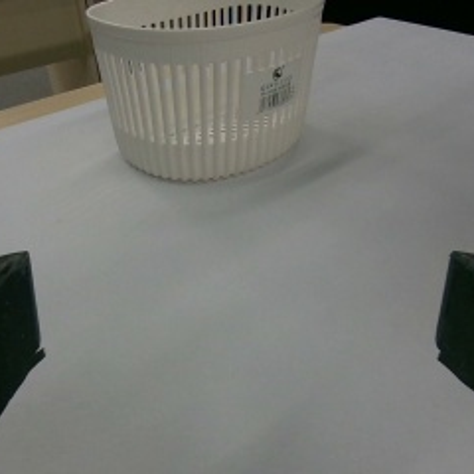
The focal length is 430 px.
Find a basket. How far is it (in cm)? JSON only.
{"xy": [208, 60], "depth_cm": 25.0}
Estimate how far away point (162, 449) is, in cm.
16.6
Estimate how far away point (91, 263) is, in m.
0.248
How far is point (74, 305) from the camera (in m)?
0.224
